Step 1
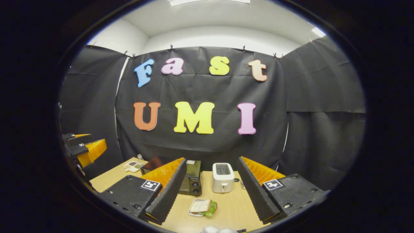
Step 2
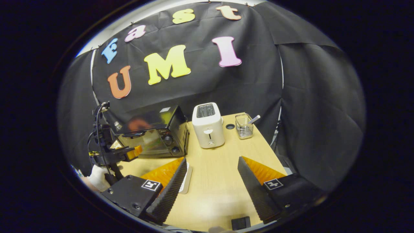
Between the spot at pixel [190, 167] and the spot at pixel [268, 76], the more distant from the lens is the spot at pixel [268, 76].
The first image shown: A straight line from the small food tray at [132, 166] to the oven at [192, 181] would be 66 cm long.
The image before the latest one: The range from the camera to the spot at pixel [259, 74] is 87 cm.
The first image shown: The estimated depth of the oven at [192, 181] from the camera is 42 cm.
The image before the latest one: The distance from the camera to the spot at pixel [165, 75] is 90 cm.
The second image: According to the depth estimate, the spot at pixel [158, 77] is 65 cm from the camera.
